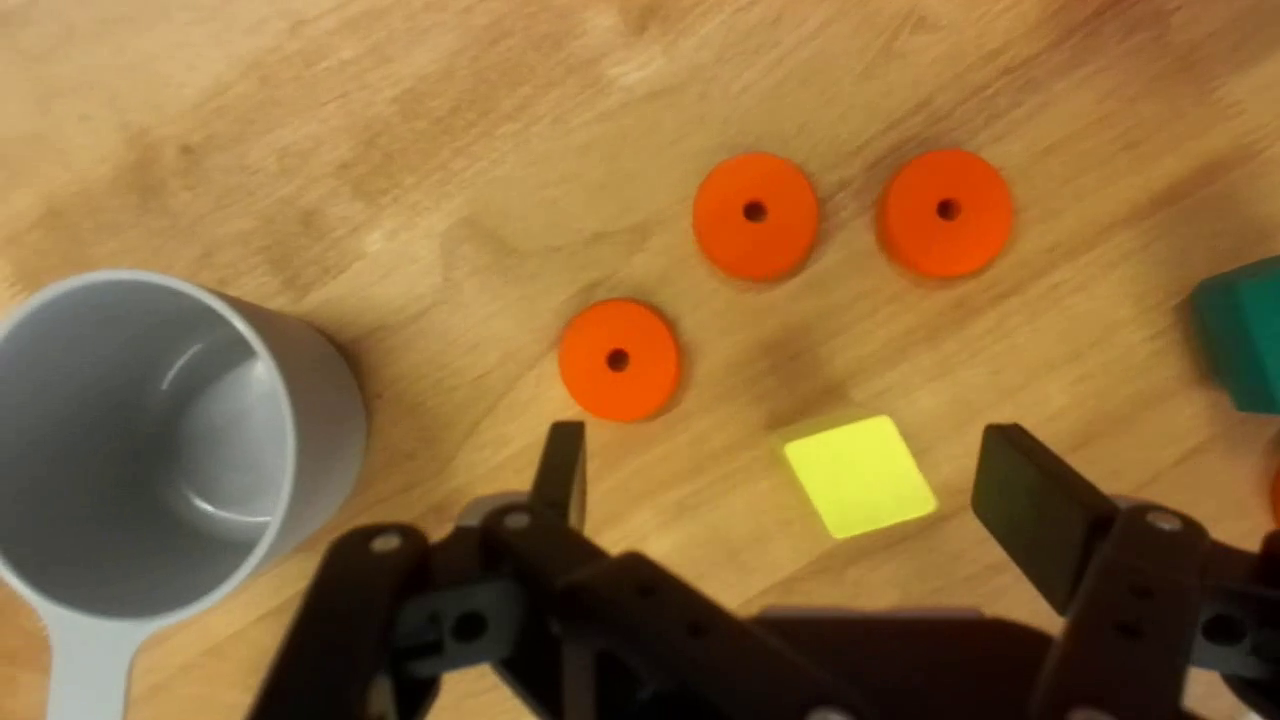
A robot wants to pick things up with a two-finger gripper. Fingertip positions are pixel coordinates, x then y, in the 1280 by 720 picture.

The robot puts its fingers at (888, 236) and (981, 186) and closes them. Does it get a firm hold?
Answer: No

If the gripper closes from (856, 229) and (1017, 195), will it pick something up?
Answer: Yes

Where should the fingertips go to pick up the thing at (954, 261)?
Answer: [[886, 134], [987, 302]]

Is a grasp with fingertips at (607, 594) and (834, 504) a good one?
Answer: No

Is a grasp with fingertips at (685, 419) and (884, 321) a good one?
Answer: No

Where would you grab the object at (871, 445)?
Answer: [[788, 540], [890, 383]]

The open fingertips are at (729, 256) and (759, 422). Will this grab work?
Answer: No

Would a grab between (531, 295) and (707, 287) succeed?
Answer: No

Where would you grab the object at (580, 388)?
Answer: [[612, 453], [626, 265]]

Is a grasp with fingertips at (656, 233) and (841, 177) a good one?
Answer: Yes

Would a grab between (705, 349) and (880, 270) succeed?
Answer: No

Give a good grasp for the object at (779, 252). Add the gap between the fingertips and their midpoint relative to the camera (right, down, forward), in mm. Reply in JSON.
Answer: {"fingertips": [[664, 182], [845, 262]], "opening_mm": 60, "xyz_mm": [34, -43, 223]}

